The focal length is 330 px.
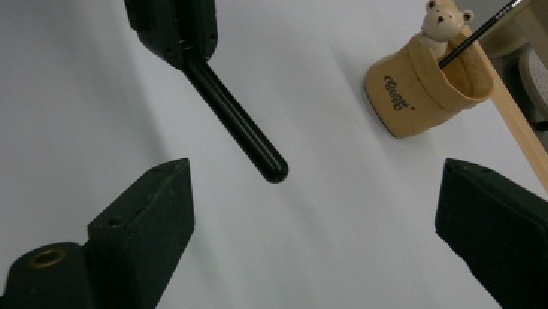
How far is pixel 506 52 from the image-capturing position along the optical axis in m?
1.672

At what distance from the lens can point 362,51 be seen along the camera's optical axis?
0.334m

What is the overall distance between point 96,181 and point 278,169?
0.122m

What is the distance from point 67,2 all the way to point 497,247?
0.283m

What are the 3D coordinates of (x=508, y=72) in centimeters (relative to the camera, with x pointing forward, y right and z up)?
(166.4, 124.3, 43.5)

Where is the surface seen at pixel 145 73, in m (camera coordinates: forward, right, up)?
(0.233, -0.091, 0.057)

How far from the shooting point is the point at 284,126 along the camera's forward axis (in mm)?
261

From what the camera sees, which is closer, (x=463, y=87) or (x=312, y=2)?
(x=463, y=87)

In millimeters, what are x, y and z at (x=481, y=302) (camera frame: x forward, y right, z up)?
(269, 178, -127)

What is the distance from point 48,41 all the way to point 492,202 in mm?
258

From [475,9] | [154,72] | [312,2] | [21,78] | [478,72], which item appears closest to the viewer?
[21,78]

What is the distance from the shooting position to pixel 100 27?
234 mm

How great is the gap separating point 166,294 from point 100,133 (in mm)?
106

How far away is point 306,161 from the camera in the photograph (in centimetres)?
25.7

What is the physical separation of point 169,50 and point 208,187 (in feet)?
0.332

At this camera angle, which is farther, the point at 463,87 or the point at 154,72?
the point at 463,87

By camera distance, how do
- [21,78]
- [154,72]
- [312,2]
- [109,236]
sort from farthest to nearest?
[312,2]
[154,72]
[21,78]
[109,236]

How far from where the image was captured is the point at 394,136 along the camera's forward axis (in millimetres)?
304

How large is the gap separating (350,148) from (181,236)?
0.210 m

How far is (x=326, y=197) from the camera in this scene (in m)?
0.251

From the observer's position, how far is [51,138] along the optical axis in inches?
7.68

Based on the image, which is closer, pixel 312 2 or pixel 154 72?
pixel 154 72

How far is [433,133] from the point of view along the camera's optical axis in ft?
1.080
